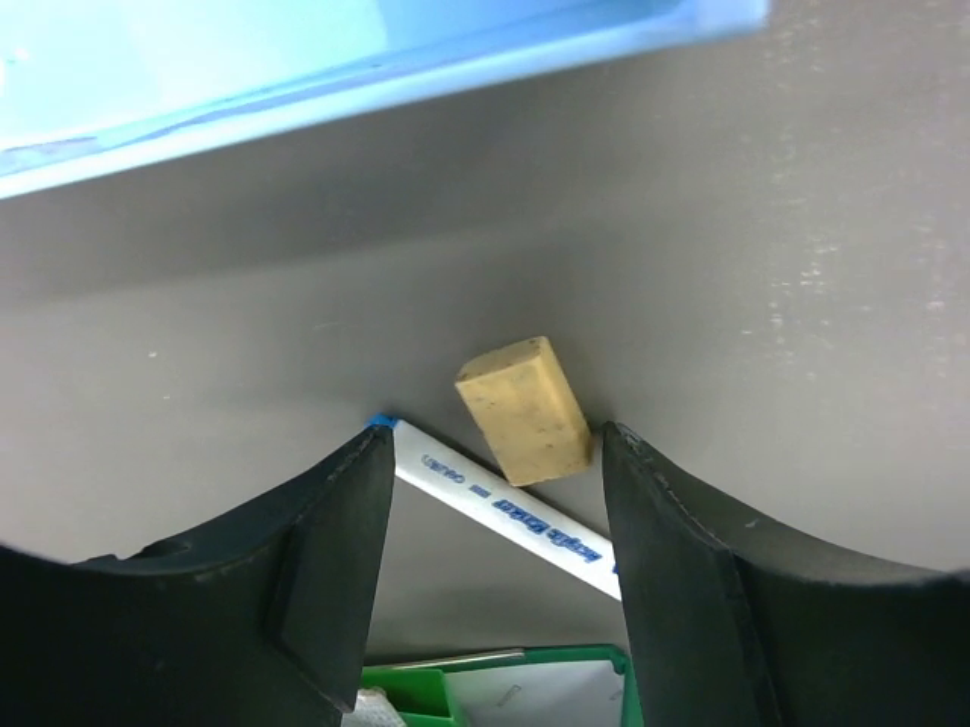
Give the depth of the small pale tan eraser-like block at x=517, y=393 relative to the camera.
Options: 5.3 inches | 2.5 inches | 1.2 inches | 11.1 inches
5.3 inches
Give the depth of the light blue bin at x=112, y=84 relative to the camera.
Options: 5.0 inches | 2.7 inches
5.0 inches
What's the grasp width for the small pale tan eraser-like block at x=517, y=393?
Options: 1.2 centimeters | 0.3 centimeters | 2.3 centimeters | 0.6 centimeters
2.3 centimeters
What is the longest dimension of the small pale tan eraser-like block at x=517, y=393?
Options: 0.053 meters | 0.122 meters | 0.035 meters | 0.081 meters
0.035 meters
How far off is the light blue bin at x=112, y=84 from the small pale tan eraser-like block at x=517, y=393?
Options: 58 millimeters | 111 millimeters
111 millimeters
